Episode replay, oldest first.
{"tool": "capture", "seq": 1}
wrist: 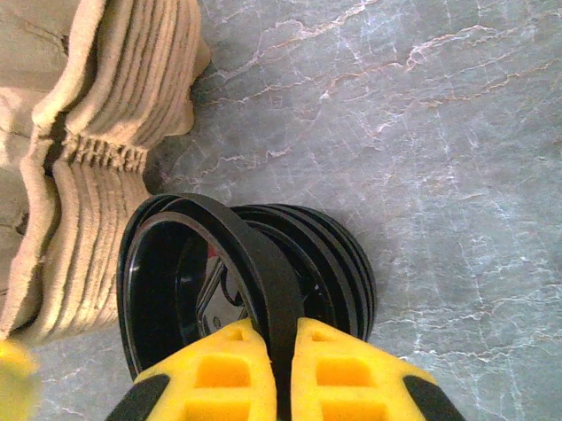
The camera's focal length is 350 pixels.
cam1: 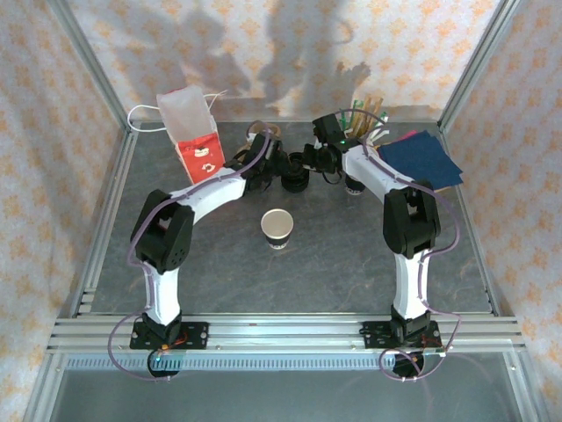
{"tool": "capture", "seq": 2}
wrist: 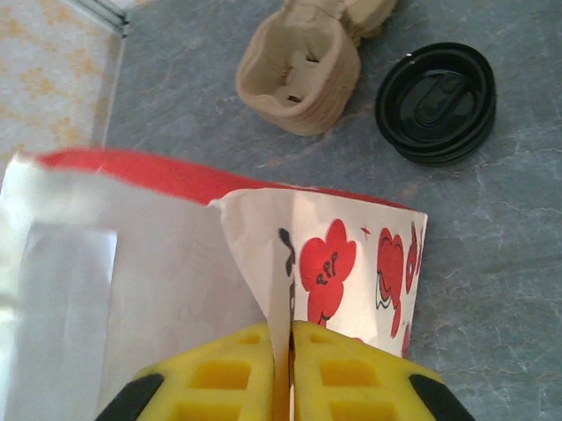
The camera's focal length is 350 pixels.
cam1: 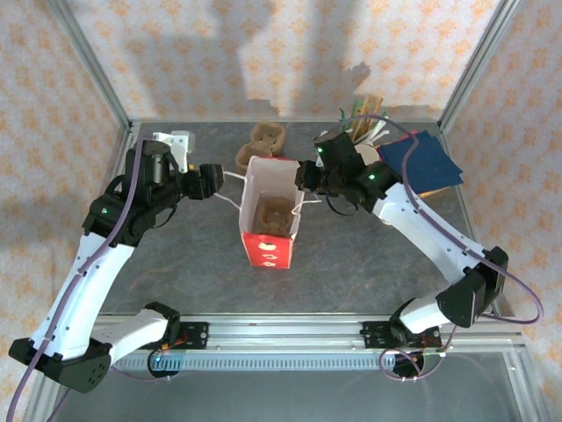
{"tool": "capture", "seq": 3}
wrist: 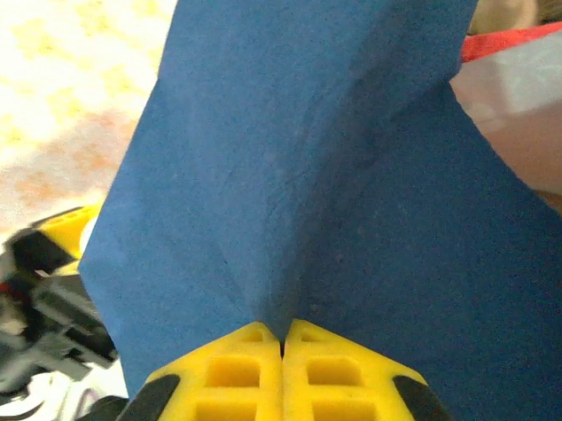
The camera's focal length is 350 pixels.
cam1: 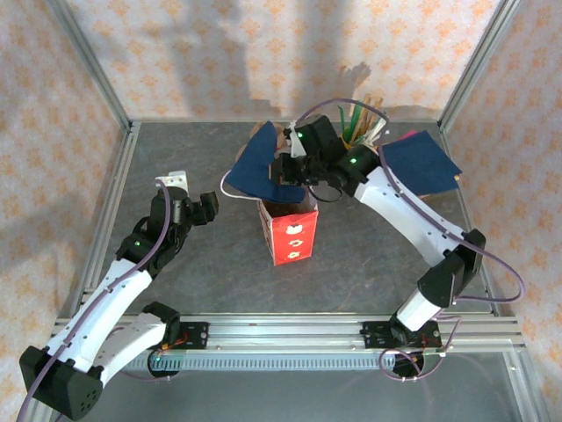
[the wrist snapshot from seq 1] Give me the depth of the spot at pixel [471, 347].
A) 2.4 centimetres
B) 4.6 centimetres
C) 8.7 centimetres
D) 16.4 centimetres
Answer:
D)
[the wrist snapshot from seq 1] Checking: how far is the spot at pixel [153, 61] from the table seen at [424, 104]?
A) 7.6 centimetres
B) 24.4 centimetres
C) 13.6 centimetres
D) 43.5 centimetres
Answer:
C)
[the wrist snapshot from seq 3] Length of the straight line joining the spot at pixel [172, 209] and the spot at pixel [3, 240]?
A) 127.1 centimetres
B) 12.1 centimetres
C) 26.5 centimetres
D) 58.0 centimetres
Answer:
D)
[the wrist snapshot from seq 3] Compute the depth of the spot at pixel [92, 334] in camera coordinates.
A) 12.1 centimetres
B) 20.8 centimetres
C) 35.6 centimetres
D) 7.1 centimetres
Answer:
B)
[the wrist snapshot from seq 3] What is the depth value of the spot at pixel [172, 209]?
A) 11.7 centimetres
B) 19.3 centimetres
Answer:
A)
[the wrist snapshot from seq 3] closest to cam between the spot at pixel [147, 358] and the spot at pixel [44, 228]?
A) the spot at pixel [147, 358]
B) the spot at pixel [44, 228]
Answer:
A)
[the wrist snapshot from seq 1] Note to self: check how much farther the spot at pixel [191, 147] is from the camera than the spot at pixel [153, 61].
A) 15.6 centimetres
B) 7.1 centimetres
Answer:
B)
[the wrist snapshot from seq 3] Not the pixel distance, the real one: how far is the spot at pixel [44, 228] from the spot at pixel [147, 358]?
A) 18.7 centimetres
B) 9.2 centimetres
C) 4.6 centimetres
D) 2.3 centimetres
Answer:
A)
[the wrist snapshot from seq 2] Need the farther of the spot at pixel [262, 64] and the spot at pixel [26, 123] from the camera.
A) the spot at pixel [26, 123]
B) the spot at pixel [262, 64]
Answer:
A)
